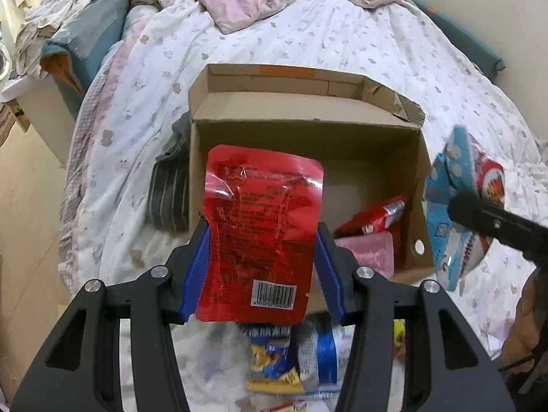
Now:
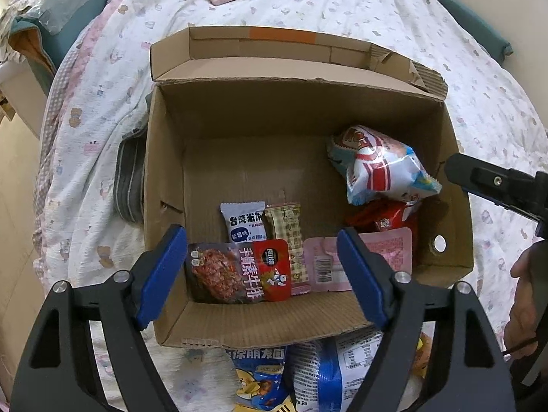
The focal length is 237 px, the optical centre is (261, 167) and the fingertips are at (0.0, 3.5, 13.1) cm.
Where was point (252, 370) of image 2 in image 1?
[265, 344]
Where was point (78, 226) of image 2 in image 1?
[111, 233]
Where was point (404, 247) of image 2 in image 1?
[387, 248]
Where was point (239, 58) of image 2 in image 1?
[250, 93]
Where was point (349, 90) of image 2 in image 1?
[340, 126]
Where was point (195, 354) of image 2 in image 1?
[216, 337]
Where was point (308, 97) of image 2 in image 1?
[308, 132]
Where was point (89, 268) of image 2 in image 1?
[122, 268]
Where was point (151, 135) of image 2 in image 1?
[193, 163]
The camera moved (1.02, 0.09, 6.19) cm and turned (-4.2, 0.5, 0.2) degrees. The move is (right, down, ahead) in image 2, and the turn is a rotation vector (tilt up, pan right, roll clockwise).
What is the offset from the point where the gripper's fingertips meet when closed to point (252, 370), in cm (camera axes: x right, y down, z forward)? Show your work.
Match in image 1: (265, 344)
Lens distortion: too large to triangulate
Depth: about 13.3 cm
Right of the camera: about -0.7 cm
Down from the camera: about 15.8 cm
Offset = (right, down, depth) - fingertips = (-0.7, 15.8, 13.3) - (0.0, 3.5, 13.1) = (-0.7, 12.3, 0.2) cm
Between the fingers? no
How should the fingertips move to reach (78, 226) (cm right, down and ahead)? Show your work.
Match in image 1: (111, 233)
Lens distortion: too large to triangulate
Depth: about 21.5 cm
Right of the camera: about -22.1 cm
Down from the camera: about 7.2 cm
Offset = (right, down, depth) - fingertips = (-22.1, 7.2, 21.5) - (0.0, 3.5, 13.1) = (-22.1, 3.7, 8.4) cm
Between the fingers? no
